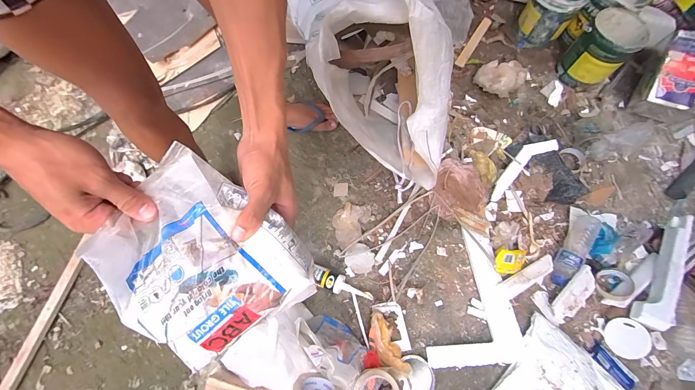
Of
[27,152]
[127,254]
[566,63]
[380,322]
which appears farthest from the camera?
[566,63]

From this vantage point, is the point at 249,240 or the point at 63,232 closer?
the point at 249,240

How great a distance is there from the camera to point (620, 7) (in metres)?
1.160

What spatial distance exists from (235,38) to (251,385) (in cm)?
73.0

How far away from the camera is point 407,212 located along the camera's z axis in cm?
85.4

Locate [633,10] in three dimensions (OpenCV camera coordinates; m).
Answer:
(1.016, -0.656, 1.099)

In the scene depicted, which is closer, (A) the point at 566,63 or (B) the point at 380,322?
(B) the point at 380,322

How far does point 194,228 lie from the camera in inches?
12.16

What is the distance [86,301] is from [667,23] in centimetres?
220.0

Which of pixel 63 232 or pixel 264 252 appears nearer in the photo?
pixel 264 252

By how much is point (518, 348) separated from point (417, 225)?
37.5 centimetres

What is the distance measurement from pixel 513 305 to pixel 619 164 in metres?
0.677

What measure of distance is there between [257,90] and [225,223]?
5.74 inches

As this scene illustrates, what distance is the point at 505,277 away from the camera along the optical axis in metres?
0.864

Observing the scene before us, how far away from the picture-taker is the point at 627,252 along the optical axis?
93.5 centimetres

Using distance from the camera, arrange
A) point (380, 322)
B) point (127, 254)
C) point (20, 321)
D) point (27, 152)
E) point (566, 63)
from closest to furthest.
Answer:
point (27, 152) → point (127, 254) → point (380, 322) → point (20, 321) → point (566, 63)

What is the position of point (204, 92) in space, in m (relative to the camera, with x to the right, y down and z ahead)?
(-0.518, -0.371, 1.120)

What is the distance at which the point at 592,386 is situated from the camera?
75.0 centimetres

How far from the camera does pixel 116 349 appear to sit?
87.0 centimetres

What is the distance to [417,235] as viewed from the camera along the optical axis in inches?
33.06

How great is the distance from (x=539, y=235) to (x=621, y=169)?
1.446ft

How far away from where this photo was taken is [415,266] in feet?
2.694

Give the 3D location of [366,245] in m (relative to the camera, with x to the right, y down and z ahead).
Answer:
(0.052, 0.138, 0.841)
